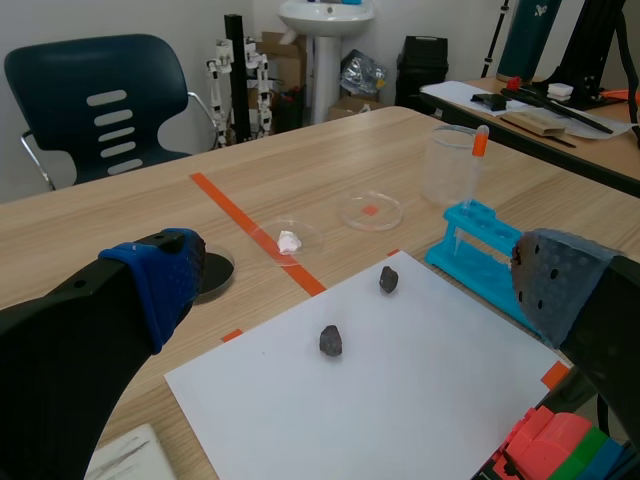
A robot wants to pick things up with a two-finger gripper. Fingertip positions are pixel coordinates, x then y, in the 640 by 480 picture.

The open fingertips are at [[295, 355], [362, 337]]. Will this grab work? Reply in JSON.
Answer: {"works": true}

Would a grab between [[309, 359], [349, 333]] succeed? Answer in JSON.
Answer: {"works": true}

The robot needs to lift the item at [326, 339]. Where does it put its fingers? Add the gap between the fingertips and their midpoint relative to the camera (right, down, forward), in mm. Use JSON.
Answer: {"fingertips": [[308, 350], [349, 339]], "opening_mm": 40, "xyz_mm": [5, 91, 364]}

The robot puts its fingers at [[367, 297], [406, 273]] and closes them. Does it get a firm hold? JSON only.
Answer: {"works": true}

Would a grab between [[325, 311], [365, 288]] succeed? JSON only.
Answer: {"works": false, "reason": "misses"}

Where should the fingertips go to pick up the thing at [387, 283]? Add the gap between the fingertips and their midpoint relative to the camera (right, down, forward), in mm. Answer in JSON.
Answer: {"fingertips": [[370, 281], [406, 288]], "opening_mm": 39, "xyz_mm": [71, 41, 432]}

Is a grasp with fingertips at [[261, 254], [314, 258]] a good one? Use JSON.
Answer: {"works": false, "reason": "slips"}

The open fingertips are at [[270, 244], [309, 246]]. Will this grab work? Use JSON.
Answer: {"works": true}

